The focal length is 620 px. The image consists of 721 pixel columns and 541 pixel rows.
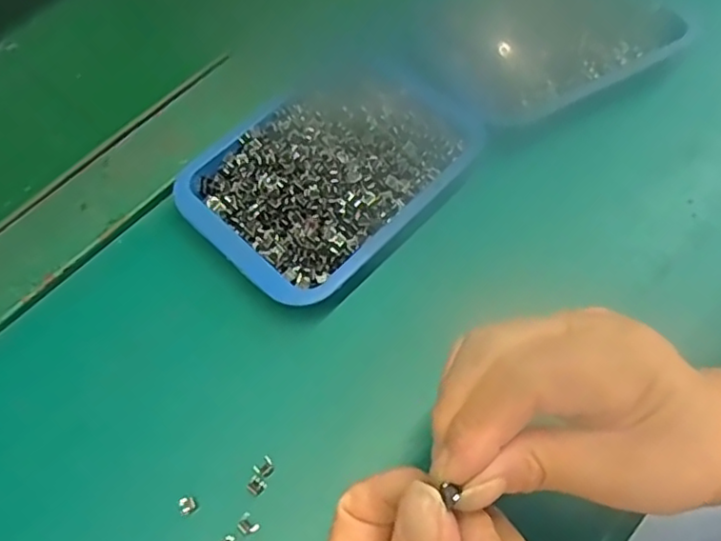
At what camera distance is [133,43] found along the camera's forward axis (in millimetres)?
434

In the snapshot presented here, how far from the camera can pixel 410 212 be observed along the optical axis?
334 mm

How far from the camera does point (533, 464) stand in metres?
0.20

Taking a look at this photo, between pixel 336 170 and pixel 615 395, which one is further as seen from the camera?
pixel 336 170

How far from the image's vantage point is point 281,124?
356mm

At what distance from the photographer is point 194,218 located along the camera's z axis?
0.34 m

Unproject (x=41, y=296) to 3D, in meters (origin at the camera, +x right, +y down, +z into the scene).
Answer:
(-0.178, 0.015, 0.346)

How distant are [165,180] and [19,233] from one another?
8.8 cm

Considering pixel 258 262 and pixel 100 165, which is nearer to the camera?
pixel 258 262

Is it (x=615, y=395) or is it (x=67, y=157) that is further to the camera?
(x=67, y=157)

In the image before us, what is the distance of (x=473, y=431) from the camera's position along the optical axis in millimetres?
190

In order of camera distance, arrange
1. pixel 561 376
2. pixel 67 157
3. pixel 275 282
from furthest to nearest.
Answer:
pixel 67 157 > pixel 275 282 > pixel 561 376

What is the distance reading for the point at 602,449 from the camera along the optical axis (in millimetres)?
198

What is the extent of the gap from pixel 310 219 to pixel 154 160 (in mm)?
116

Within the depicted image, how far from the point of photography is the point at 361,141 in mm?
346

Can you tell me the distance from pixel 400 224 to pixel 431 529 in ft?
0.58

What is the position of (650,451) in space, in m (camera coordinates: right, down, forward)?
(0.092, 0.058, 0.198)

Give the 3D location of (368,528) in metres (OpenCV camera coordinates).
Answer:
(0.003, 0.089, 0.215)

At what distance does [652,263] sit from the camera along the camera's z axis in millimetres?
337

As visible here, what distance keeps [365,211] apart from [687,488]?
0.20 meters

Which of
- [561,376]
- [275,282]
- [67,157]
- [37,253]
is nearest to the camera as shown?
[561,376]

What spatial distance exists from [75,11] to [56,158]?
13.1cm
